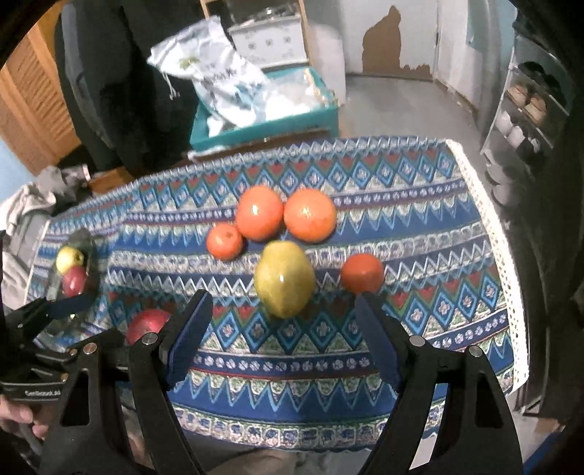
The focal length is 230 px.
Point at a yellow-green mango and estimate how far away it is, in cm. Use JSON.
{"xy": [285, 279], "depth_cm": 21.1}
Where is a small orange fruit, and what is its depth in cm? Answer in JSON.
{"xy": [362, 273], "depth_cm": 21.4}
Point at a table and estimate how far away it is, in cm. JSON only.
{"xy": [419, 329], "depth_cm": 20.0}
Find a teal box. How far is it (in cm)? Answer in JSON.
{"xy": [264, 126], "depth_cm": 45.1}
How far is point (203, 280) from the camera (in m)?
0.282
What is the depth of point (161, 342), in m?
0.070
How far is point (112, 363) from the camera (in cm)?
5.7
